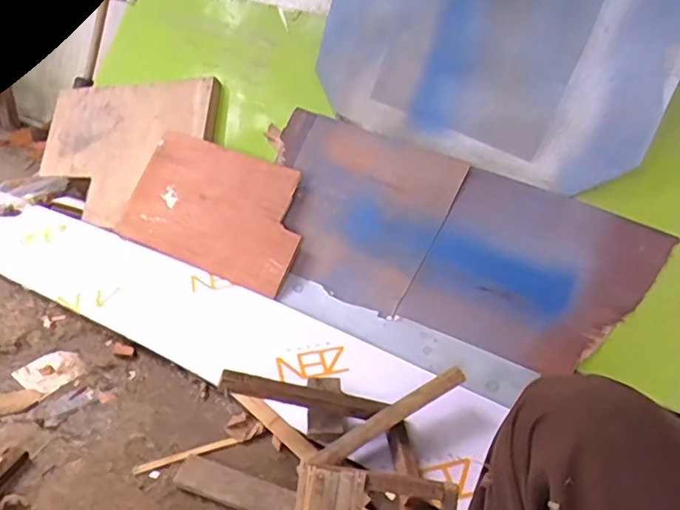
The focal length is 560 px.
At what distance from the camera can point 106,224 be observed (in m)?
1.487

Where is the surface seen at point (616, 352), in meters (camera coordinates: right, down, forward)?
(0.551, 0.194, 1.127)

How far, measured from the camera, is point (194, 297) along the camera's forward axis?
1.268 m

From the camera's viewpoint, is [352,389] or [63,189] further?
[63,189]

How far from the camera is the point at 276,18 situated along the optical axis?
4.693 feet

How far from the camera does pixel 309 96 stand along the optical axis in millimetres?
1387

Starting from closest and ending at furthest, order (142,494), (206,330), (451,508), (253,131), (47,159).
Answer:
(451,508) → (142,494) → (206,330) → (253,131) → (47,159)

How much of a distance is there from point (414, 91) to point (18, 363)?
1.012 metres

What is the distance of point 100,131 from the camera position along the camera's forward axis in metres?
1.579

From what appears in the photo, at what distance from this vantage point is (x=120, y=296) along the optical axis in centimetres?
125.3

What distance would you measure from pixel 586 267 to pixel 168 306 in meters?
0.924

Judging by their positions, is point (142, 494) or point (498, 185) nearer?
point (142, 494)

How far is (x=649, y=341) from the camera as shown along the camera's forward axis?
3.682 feet

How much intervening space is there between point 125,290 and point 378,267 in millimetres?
569

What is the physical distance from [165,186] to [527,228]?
873 millimetres

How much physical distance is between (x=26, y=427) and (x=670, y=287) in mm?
1246

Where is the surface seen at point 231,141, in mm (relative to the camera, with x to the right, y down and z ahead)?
(-282, -296, 1471)

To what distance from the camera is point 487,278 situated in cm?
118.9

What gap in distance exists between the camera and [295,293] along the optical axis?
1.270m

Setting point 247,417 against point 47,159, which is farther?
point 47,159

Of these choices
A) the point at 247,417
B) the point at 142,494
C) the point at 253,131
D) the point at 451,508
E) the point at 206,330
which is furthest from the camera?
the point at 253,131

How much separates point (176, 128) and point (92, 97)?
1.026 feet

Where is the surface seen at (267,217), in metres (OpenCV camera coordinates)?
(-0.168, -0.086, 1.305)
